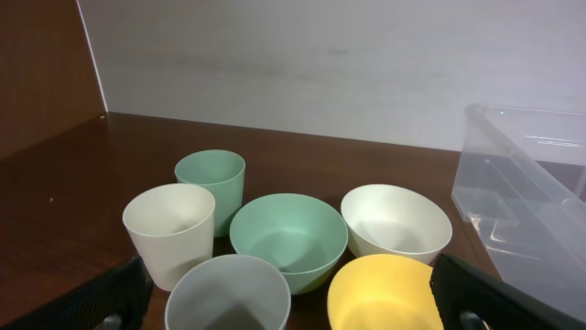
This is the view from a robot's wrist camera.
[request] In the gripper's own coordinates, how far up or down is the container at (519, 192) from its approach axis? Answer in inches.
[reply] Down: 2.9 inches
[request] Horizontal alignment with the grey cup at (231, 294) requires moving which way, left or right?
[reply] Left
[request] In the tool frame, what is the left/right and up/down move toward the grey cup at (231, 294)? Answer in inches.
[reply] Left: 1.9 inches / down: 4.6 inches
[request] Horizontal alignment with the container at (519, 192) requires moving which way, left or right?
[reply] Right
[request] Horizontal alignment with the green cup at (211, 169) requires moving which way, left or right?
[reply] Left
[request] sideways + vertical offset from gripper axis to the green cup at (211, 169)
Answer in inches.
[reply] Left: 4.1 inches / down: 3.7 inches
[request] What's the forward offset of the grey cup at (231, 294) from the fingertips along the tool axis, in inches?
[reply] Approximately 3.5 inches
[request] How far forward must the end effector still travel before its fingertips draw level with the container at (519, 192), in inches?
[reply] Approximately 6.8 inches
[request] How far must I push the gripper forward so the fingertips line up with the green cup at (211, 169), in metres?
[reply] Approximately 0.259 metres
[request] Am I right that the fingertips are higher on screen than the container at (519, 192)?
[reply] No
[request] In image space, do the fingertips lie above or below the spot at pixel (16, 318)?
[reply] Above
